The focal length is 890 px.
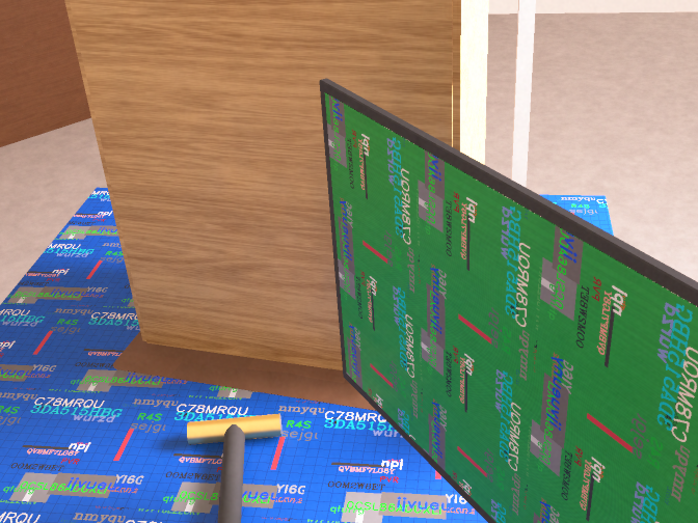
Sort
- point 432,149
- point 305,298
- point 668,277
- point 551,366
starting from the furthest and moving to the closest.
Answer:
point 305,298
point 432,149
point 551,366
point 668,277

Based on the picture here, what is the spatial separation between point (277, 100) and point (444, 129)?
18.8cm

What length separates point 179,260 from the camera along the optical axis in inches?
45.18

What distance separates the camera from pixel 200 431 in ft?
3.45

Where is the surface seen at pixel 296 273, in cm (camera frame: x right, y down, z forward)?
(-6.5, 1.5, 110.3)

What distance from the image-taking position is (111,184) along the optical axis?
1112mm

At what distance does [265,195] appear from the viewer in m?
1.05

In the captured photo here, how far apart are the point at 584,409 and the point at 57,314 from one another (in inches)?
36.88

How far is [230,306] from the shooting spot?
3.820ft

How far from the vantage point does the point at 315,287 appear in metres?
1.11

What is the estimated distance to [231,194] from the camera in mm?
1068

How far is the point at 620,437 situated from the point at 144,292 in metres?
0.78

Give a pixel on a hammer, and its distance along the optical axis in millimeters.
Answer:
(233, 453), 1013 millimeters

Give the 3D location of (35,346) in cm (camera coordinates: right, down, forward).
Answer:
(-43.9, 11.9, 125.5)

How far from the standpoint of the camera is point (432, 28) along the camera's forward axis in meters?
0.89

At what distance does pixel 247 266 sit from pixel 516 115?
1624 millimetres

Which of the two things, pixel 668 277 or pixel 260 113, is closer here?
pixel 668 277

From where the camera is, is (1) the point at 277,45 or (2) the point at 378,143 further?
(1) the point at 277,45
